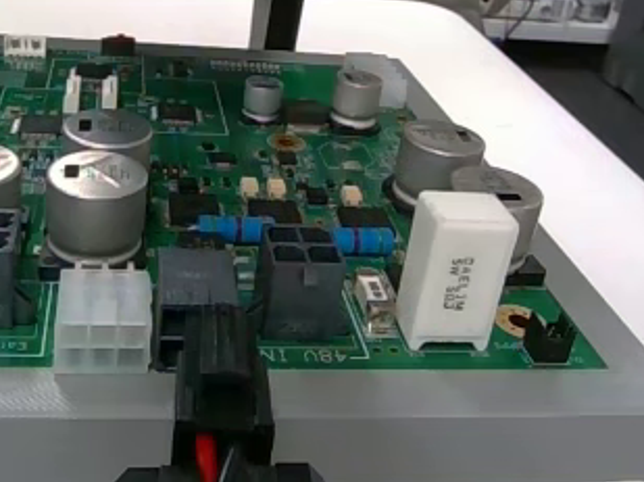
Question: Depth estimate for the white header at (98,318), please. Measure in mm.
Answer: 122

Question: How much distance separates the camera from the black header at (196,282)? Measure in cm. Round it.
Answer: 13

